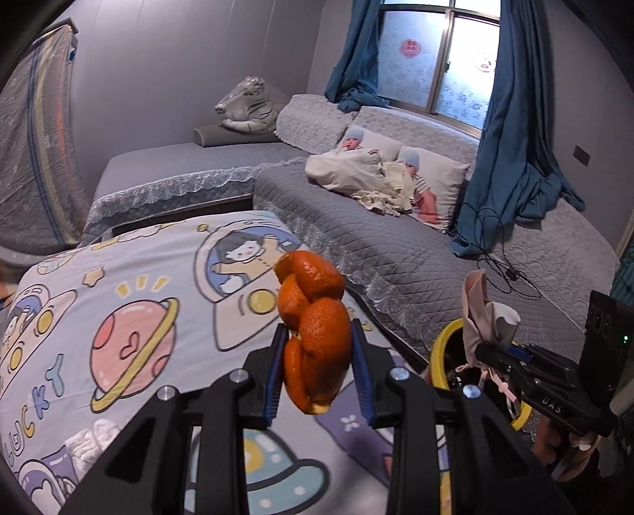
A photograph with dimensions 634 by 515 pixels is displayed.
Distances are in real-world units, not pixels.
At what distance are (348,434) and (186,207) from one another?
1.232 meters

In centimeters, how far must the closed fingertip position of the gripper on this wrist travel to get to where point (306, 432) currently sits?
16.8

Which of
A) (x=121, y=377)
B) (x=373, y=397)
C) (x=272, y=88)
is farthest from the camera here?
(x=272, y=88)

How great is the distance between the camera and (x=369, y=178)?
3.444ft

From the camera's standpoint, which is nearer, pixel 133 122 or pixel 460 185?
pixel 460 185

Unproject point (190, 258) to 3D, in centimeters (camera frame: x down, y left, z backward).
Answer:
(-2.0, 23.0, -40.0)

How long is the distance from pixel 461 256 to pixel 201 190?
1.266 metres

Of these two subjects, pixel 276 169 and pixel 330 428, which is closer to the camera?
pixel 330 428

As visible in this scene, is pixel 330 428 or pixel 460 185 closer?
pixel 330 428

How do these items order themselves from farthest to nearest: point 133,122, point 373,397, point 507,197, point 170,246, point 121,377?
point 133,122, point 507,197, point 170,246, point 121,377, point 373,397

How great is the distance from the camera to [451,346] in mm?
418

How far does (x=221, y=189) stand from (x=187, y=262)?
933 mm

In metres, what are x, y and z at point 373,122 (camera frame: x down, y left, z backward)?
(-0.967, -0.364, -1.361)

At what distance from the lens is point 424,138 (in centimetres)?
116.7

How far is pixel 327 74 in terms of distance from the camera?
1.787 metres

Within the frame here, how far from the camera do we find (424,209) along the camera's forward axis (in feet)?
3.470

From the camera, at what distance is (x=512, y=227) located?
2.910 feet

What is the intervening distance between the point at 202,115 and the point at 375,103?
140.6cm

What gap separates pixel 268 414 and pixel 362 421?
8.93 inches

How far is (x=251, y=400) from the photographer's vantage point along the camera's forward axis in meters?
0.067

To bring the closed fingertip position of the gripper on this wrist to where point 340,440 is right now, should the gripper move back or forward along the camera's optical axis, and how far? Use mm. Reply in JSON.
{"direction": "forward", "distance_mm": 87}

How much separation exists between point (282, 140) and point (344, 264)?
4.960ft

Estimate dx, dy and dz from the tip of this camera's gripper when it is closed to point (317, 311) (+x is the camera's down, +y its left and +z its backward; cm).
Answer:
(-1.8, 0.0, 3.3)

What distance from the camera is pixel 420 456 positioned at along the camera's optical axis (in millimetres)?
43

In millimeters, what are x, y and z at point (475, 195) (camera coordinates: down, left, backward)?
(-357, -762, -957)

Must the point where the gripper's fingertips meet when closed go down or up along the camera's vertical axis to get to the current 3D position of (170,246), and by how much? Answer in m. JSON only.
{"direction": "up", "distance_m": 0.080}

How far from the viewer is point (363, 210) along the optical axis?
1.005m
